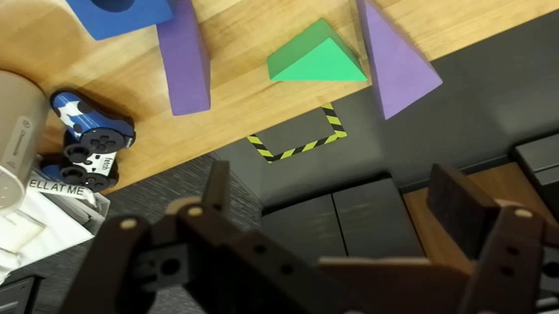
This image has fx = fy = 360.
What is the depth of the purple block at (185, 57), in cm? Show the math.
Physical size: about 9.9 cm
Endpoints: (176, 6), (195, 112)
Size in the image = sqrt((195 - 176)^2 + (112 - 6)^2) = 108 px
Depth = focal length * physical size / size in the image = 360 * 9.9 / 108 = 33.0 cm
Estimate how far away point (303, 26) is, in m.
0.37
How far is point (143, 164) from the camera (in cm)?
50.4
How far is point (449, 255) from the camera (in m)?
2.14
